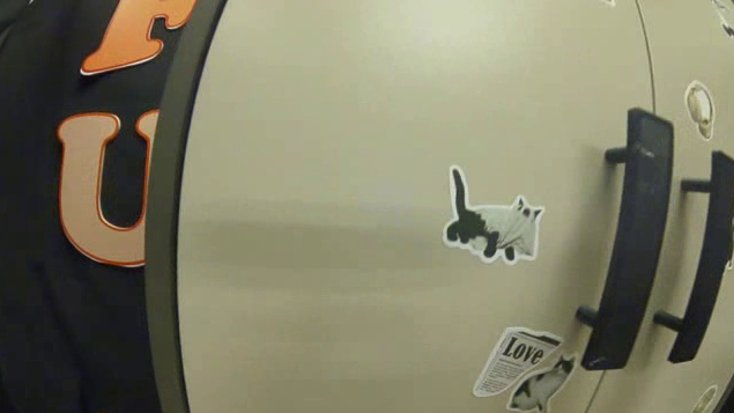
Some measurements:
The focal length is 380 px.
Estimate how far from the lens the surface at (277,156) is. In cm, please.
18.2 cm
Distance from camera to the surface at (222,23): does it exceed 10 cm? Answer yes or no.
yes
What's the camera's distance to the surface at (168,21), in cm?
60.0 cm
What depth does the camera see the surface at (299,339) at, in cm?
18.9 cm
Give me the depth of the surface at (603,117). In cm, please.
20.7 cm
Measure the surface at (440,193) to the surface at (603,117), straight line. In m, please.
0.136 m
